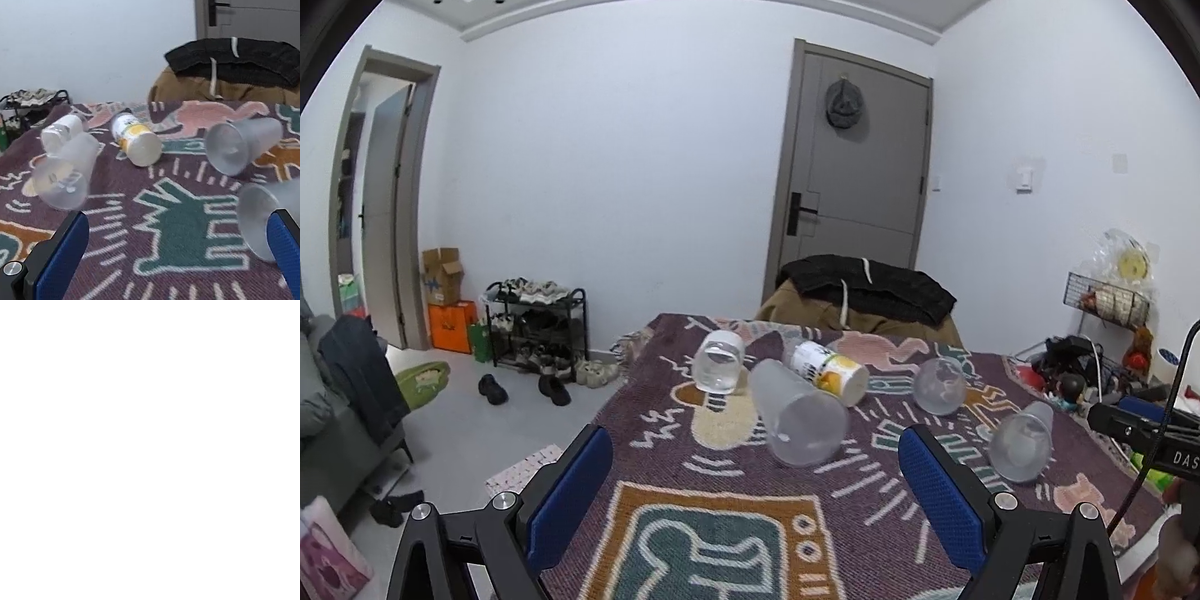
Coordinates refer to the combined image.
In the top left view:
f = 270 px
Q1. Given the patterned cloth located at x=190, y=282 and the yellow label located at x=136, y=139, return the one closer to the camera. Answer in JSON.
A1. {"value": "patterned cloth"}

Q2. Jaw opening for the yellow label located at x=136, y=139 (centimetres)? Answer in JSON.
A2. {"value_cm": 5.9}

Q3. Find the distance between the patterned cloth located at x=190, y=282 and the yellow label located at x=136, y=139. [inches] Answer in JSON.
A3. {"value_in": 9.8}

